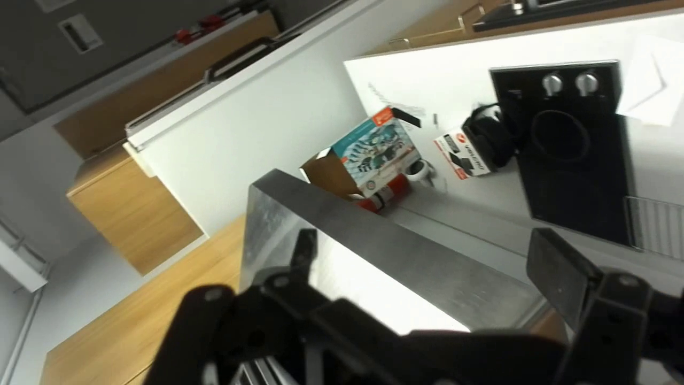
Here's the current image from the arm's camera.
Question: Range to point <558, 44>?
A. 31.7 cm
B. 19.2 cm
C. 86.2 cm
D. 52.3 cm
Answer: C

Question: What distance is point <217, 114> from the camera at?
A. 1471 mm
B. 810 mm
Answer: A

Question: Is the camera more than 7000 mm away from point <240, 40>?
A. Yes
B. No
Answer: B

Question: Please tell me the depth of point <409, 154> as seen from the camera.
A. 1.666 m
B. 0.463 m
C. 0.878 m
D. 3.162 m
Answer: A

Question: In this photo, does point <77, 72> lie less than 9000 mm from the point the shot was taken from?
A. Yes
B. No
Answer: A

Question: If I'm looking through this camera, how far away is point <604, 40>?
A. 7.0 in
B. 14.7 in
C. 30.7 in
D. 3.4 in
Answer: C

